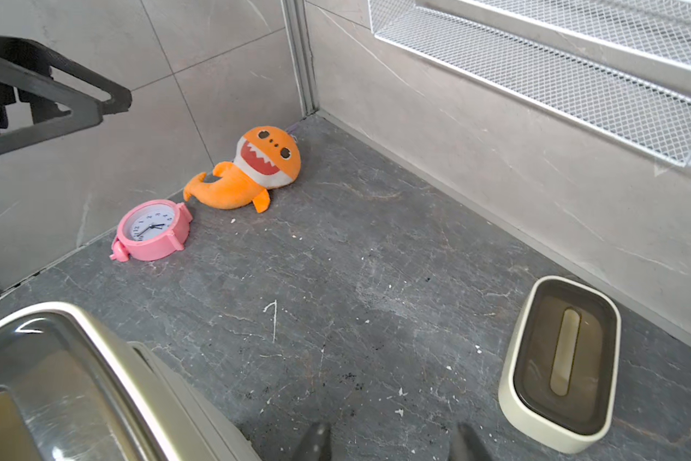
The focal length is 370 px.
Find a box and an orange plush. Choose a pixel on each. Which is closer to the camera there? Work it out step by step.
Box: pixel (561, 360), depth ≈ 46.5 cm
Orange plush: pixel (246, 173), depth ≈ 68.8 cm
Compare the depths: 46.5 < 68.8
Closer to the camera: box
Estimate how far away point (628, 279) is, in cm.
59.4
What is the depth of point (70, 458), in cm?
18.5
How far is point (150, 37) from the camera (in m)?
0.646
